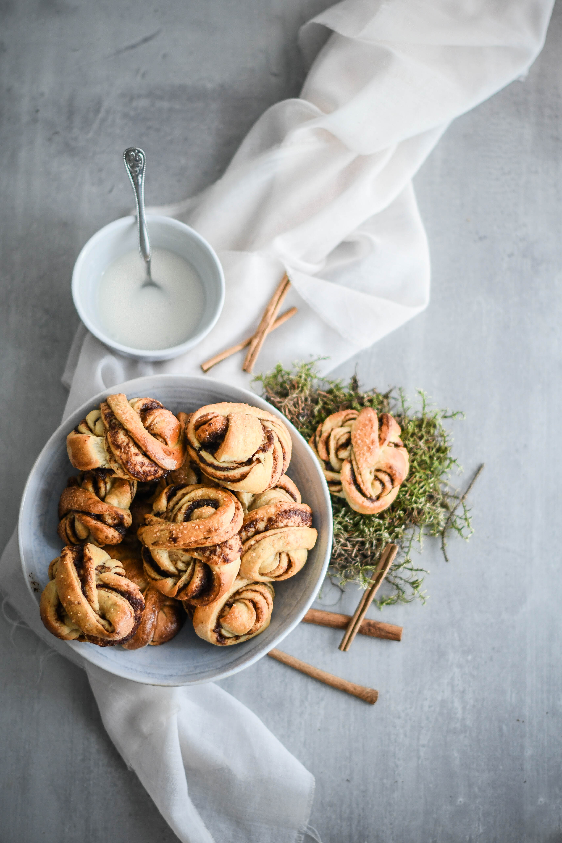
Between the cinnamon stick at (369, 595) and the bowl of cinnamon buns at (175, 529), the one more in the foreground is the bowl of cinnamon buns.
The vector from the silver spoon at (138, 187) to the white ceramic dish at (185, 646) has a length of 385 millimeters.
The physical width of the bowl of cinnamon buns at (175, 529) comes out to 248 millimeters.
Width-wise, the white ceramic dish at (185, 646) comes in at 254 millimeters.
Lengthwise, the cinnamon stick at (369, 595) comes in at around 113 millimeters.
